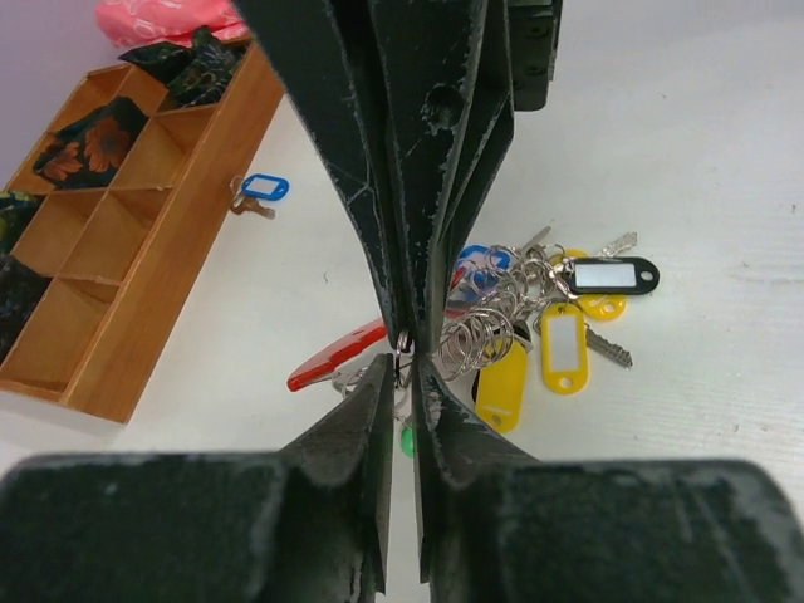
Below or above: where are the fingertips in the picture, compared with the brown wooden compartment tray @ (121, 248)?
below
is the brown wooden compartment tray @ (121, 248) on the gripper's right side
no
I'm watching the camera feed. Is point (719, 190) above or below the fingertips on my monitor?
above
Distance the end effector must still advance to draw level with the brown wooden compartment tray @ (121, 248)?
8.6 in
